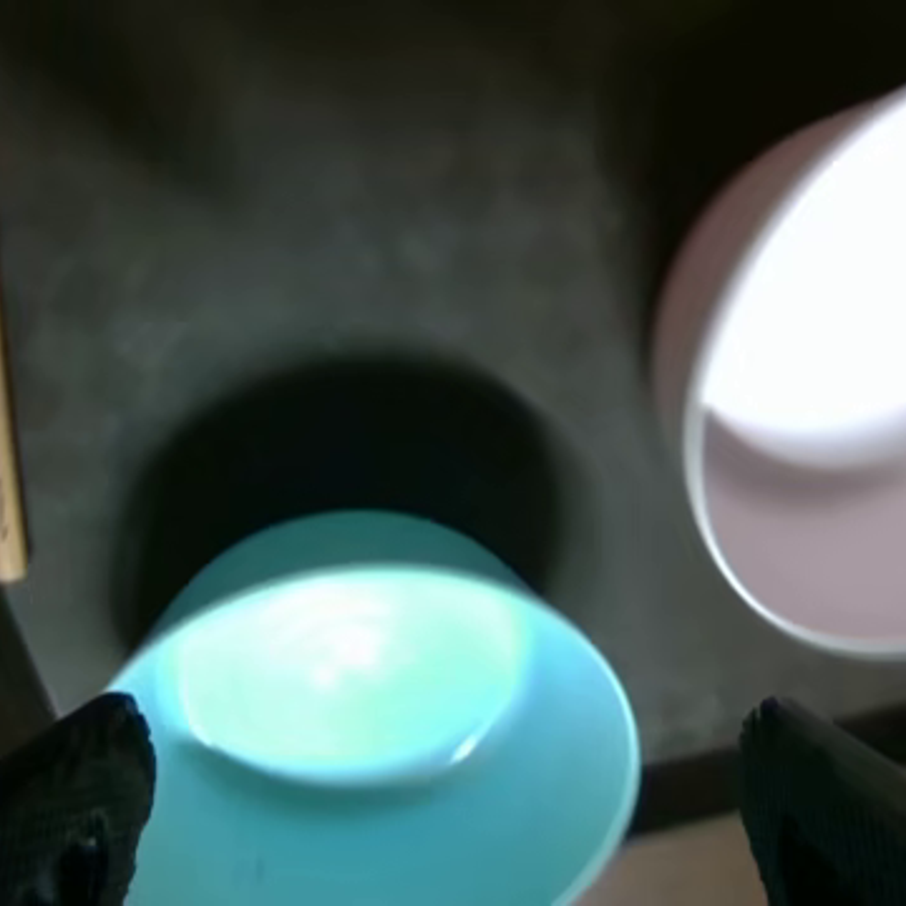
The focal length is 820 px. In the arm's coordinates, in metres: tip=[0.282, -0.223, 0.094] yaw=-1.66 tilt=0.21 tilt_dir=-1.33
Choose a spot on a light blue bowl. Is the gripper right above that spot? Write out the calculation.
Light blue bowl: pixel (494, 834)
Where the gripper would land: (346, 438)
Error right in the picture ≈ 0.033 m
Error up in the picture ≈ -0.102 m
Picture right, in the arm's axes = (cos(yaw), sin(yaw)) = (cos(-1.66), sin(-1.66)) = (-0.089, -0.996)
Picture up, in the arm's axes = (-sin(yaw), cos(yaw)) = (0.996, -0.089)
Move = error right × picture right + error up × picture up = 0.033 × (-0.089, -0.996) + (-0.102) × (0.996, -0.089) = (-0.105, -0.024) m
New position = tip + move = (0.282, -0.223) + (-0.105, -0.024) = (0.177, -0.247) m
Distance to move = √((-0.105)² + (-0.024)²) = 0.108 m
Lined up (within 0.02 m)? 0.108 ≥ 0.02, so no
